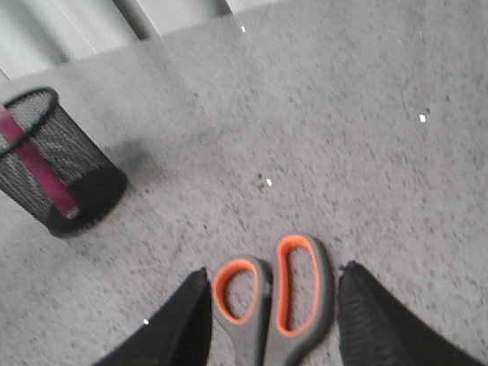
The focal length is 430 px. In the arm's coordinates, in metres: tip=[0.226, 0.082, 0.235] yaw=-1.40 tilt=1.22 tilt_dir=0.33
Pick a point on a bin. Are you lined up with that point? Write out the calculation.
Bin: at (57, 165)
Where the gripper would land if lowered straight down: below the picture
Offset right in the picture ≈ -0.209 m
Offset up in the picture ≈ 0.206 m
Picture right, in the arm's axes = (cos(yaw), sin(yaw)) = (cos(-1.40), sin(-1.40)) = (0.170, -0.985)
Picture up, in the arm's axes = (-sin(yaw), cos(yaw)) = (0.985, 0.170)
Move = offset right * picture right + offset up * picture up = -0.209 * (0.170, -0.985) + 0.206 * (0.985, 0.170) = (0.167, 0.241) m
Target = tip + move = (0.226, 0.082) + (0.167, 0.241) = (0.393, 0.323) m
Distance to move = sqrt(0.167^2 + 0.241^2) = 0.293 m
Lined up (within 0.02 m)? 0.293 >= 0.02, so no
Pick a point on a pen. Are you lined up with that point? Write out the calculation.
Pen: at (36, 168)
Where the gripper would land if lowered straight down: below the picture
Offset right in the picture ≈ -0.219 m
Offset up in the picture ≈ 0.197 m
Picture right, in the arm's axes = (cos(yaw), sin(yaw)) = (cos(-1.40), sin(-1.40)) = (0.170, -0.985)
Picture up, in the arm's axes = (-sin(yaw), cos(yaw)) = (0.985, 0.170)
Move = offset right * picture right + offset up * picture up = -0.219 * (0.170, -0.985) + 0.197 * (0.985, 0.170) = (0.157, 0.249) m
Target = tip + move = (0.226, 0.082) + (0.157, 0.249) = (0.383, 0.331) m
Distance to move = sqrt(0.157^2 + 0.249^2) = 0.294 m
Lined up (within 0.02 m)? 0.294 >= 0.02, so no
